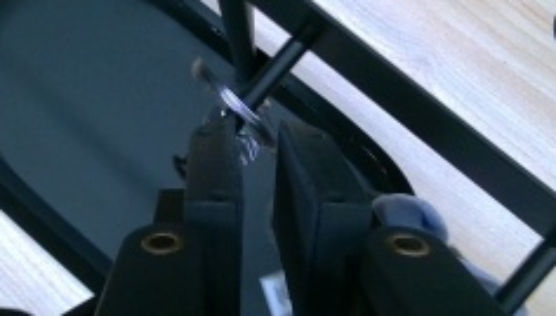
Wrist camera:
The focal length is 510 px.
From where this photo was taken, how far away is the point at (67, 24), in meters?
0.292 metres.

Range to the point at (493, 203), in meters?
0.299 metres.

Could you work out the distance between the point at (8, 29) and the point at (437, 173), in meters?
0.265 metres.

